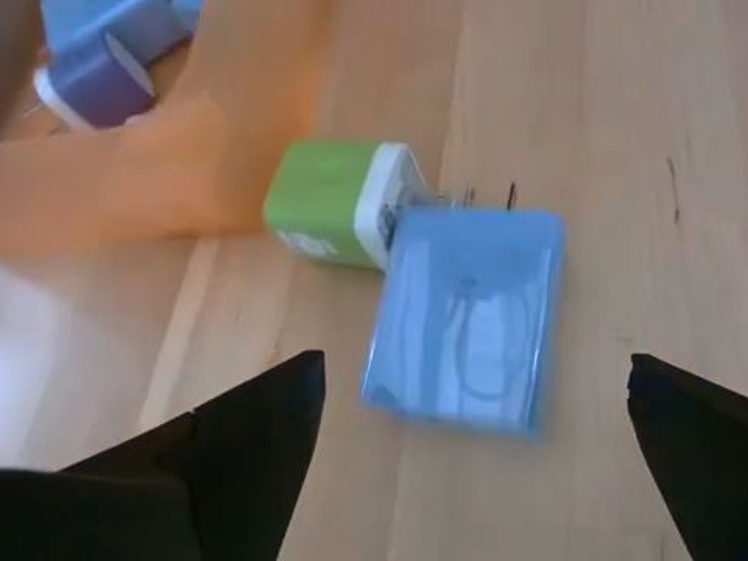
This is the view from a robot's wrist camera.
In the image, to move the green block at pixel (332, 203) to the blue block at pixel (466, 318), is the direction down or up?
Down.
Compared to the green block at pixel (332, 203), does the blue block at pixel (466, 318) lie to the left or the right in this wrist-camera image?
Right.
Does a forward translation of 0.04 m carry the gripper's fingertips past the point level with the blue block at pixel (466, 318)? Write 1 for yes and 0 for no.
1
i'm wondering: would 0.03 m forward leave the fingertips short of the green block at pixel (332, 203)? Write 1 for yes and 0 for no.
1
